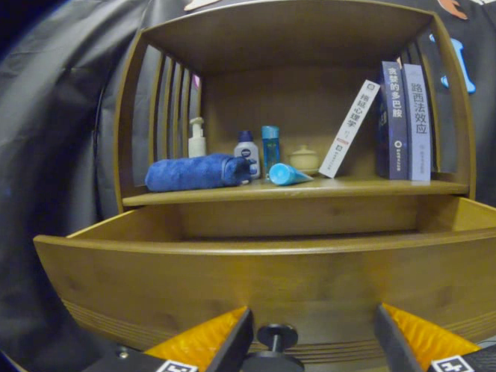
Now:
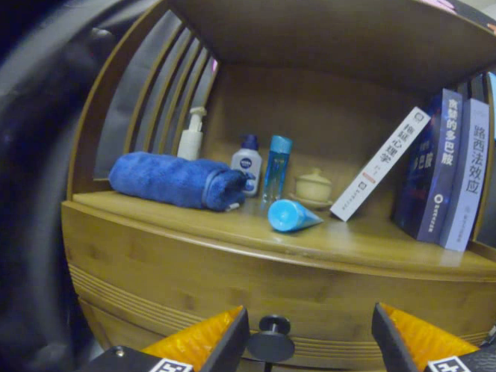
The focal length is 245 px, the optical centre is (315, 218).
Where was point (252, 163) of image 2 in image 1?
[250, 152]
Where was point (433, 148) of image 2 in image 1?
[385, 107]
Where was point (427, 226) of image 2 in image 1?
[395, 167]
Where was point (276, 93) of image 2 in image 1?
[255, 92]
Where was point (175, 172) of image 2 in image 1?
[197, 165]
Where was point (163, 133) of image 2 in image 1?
[174, 143]
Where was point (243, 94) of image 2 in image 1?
[228, 99]
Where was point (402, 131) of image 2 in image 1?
[359, 100]
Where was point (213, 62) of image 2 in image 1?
[195, 78]
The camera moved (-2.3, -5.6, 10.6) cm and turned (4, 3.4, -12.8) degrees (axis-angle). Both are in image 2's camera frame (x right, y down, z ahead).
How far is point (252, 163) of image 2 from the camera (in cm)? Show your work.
Match in image 1: (250, 152)
Lens distortion: too large to triangulate
Depth by eye ~ 45.7 cm
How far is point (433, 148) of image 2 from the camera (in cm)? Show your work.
Match in image 1: (385, 107)
Lens distortion: too large to triangulate
Depth by eye ~ 32.6 cm
